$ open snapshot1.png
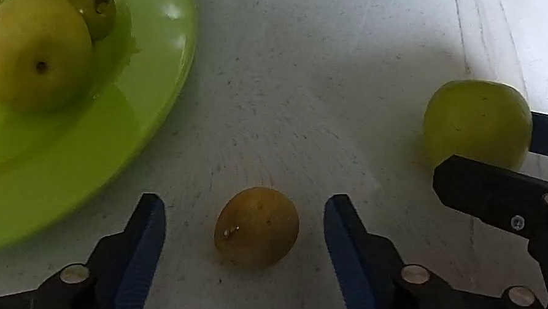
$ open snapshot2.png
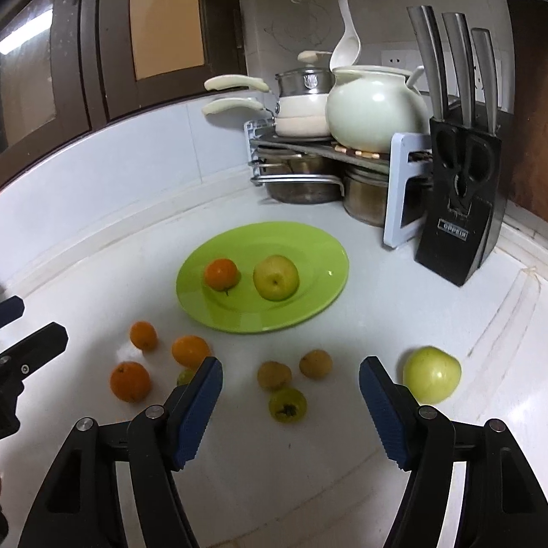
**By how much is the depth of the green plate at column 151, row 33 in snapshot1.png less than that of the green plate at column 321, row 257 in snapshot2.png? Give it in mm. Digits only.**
172

